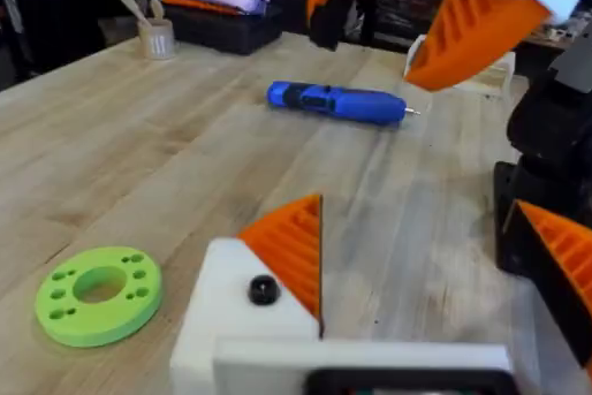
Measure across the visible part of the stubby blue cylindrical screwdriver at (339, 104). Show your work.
True size ≈ 4.3 cm
Edge pixels: (338, 117), (342, 88)
Size in the image = sqrt((342 - 338)^2 + (117 - 88)^2) = 29 px
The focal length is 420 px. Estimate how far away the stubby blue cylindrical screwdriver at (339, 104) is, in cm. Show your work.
Distance = focal length * true size / size in the image = 420 * 4.3 / 29 = 62.3 cm
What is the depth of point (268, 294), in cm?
12.7
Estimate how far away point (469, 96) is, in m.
0.739
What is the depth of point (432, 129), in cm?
62.6
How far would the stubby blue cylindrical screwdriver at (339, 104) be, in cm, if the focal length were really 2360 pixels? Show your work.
Distance = focal length * true size / size in the image = 2360 * 4.3 / 29 = 349.9 cm
